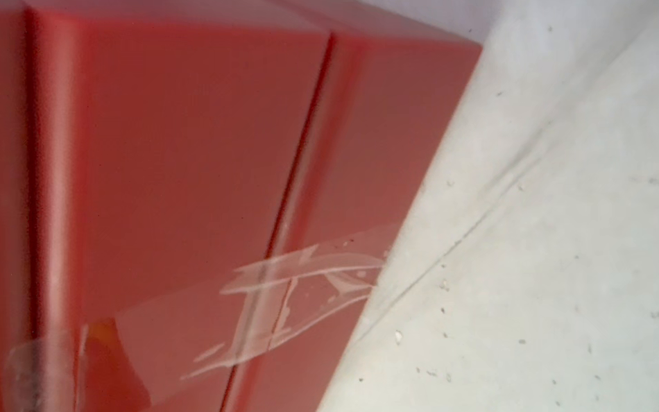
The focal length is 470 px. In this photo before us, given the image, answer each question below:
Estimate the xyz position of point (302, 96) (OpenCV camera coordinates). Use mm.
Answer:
(-8, -25, 117)

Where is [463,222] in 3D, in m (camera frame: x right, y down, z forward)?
(0.047, 0.006, 0.197)

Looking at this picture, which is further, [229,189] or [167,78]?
[229,189]

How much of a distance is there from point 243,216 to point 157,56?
4.9 centimetres

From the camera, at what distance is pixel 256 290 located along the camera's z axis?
0.468 ft

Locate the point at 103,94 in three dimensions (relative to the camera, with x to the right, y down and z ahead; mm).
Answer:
(-39, -19, 76)

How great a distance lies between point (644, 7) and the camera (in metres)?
0.159

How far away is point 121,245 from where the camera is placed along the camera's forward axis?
0.093 metres

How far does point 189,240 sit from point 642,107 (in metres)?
0.132

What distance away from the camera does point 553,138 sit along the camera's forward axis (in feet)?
0.576

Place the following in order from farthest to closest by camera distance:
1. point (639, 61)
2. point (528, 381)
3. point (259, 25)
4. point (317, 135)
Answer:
1. point (528, 381)
2. point (639, 61)
3. point (317, 135)
4. point (259, 25)

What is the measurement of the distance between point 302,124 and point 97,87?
0.058m

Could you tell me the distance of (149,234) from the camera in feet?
0.322

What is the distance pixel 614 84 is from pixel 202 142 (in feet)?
0.414

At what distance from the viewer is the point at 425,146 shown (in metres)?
0.187

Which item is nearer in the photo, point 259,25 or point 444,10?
point 259,25

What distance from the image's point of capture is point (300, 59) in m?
0.111

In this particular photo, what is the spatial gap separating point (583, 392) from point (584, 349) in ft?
0.045

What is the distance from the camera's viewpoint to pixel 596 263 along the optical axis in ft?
0.564

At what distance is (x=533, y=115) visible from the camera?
0.178 meters

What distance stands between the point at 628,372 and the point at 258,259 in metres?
0.118

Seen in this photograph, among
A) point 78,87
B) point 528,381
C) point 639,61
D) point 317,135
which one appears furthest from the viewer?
point 528,381

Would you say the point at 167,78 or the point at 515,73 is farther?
the point at 515,73
